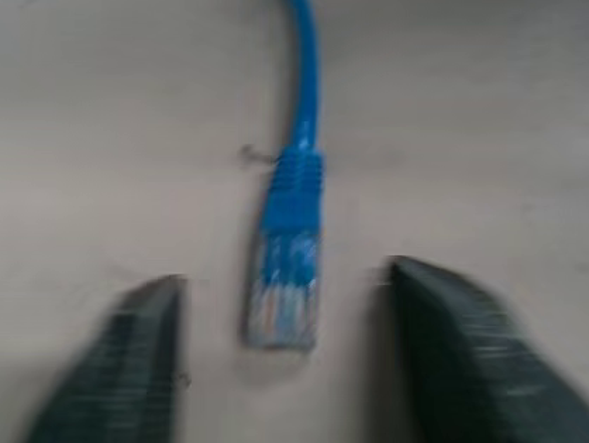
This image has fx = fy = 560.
depth at the surface at (174, 326): 93 millimeters.
measured distance the surface at (174, 326) to the surface at (176, 229): 24 millimeters.
the surface at (212, 332) distance from the surface at (345, 170): 46 millimeters.
